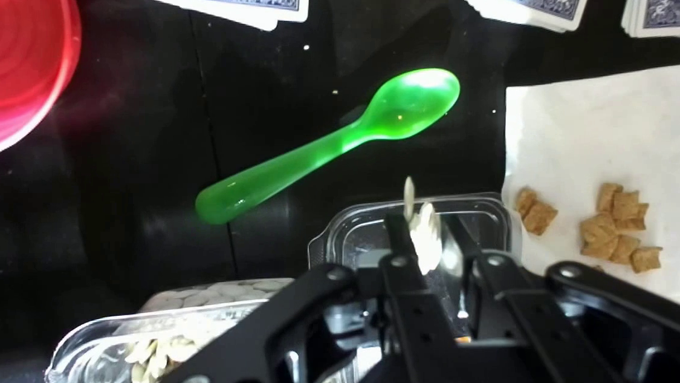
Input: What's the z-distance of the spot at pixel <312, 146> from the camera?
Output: Maybe 24.6 cm.
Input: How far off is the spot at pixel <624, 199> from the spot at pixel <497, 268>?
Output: Approximately 21.9 cm.
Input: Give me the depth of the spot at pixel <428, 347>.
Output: Its depth is about 8.5 cm.
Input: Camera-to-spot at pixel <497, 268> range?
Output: Roughly 12.3 cm from the viewpoint.
